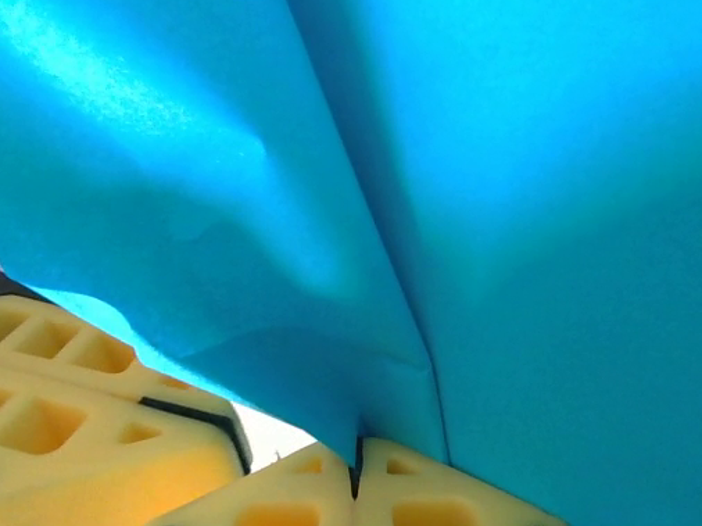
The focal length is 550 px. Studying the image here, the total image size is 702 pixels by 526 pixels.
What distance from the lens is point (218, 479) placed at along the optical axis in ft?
0.296

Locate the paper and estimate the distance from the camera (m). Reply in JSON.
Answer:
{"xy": [326, 201], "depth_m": 0.068}

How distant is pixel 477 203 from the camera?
62 mm

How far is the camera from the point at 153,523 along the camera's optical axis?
65 millimetres

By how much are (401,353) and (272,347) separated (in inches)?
0.72

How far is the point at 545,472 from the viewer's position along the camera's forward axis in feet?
0.214

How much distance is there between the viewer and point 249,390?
77 mm

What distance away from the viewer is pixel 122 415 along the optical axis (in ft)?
0.294

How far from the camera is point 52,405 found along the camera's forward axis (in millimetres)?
90

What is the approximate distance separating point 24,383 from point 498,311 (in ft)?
0.259

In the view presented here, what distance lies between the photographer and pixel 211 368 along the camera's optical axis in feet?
0.250

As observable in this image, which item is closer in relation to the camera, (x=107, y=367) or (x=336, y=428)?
(x=336, y=428)

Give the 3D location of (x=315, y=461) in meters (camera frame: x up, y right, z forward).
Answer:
(-0.030, -0.005, 0.081)

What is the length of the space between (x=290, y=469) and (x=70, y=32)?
0.063 metres

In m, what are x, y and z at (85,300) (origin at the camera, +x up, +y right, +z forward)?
(-0.005, -0.036, 0.075)

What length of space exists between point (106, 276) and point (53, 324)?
0.141 ft

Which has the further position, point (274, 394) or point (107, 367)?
point (107, 367)
